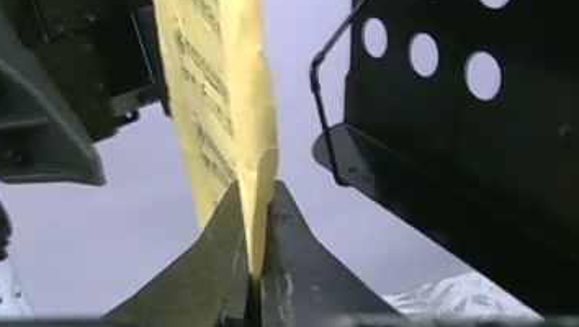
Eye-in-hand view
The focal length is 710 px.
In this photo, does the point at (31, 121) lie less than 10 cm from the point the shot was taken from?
no
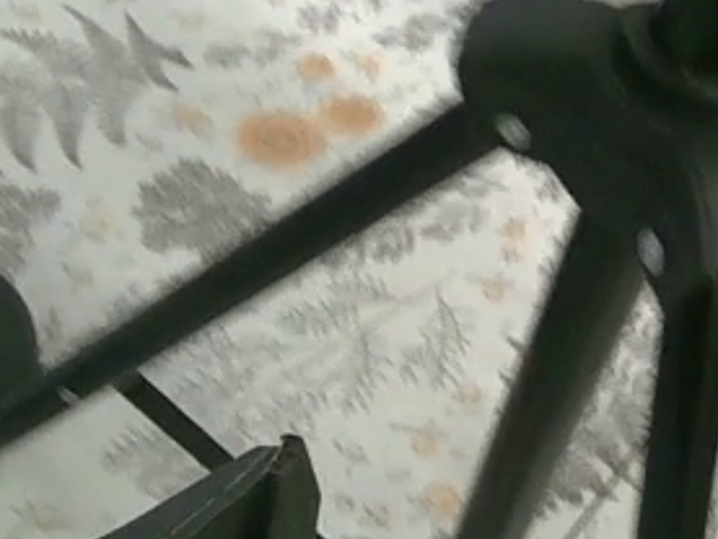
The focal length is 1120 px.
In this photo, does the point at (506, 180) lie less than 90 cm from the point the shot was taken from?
yes
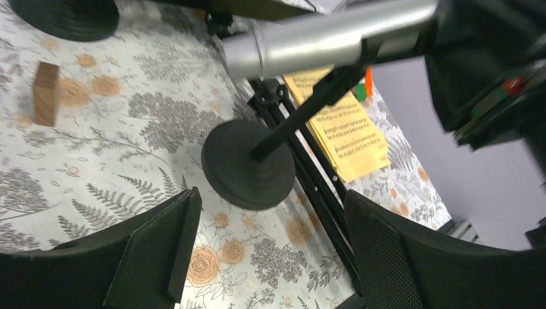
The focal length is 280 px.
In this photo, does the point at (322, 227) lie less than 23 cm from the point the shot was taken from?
no
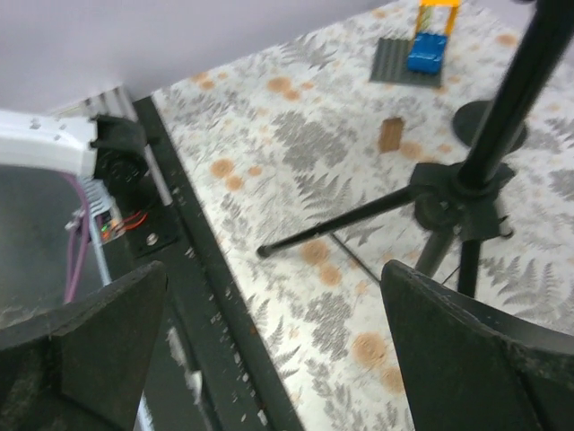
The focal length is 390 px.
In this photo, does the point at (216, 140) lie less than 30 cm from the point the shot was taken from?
no
